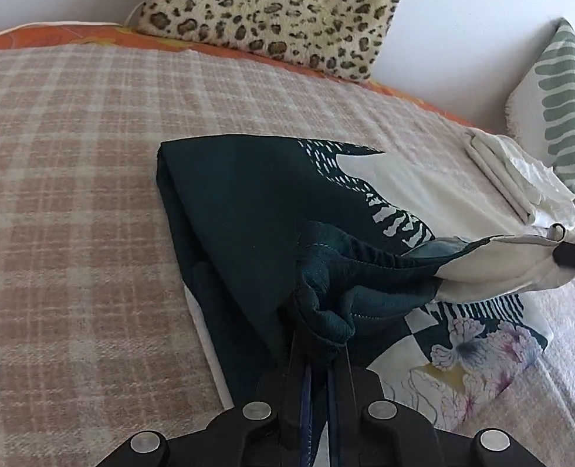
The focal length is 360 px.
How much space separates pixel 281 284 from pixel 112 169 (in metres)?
0.140

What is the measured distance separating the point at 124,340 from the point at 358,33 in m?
0.500

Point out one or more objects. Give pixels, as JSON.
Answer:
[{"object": "checked blanket", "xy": [3, 207]}]

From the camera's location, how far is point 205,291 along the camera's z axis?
161 millimetres

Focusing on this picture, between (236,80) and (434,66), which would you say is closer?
(236,80)

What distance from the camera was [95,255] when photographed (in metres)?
0.163

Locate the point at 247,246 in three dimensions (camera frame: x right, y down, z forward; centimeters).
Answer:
(-1.7, 0.6, 15.3)

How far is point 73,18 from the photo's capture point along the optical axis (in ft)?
1.198

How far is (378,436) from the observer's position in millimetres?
66

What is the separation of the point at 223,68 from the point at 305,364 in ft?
1.159

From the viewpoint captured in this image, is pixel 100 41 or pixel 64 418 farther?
pixel 100 41

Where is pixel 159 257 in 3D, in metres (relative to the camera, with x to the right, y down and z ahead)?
(-0.066, 0.012, 0.177)

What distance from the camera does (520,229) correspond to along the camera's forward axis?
39.4 centimetres

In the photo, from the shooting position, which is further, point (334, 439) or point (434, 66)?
point (434, 66)

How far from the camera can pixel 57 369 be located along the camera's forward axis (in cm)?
11.9

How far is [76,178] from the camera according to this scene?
0.621 ft

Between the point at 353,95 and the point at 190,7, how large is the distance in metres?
0.247

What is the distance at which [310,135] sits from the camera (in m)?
0.322
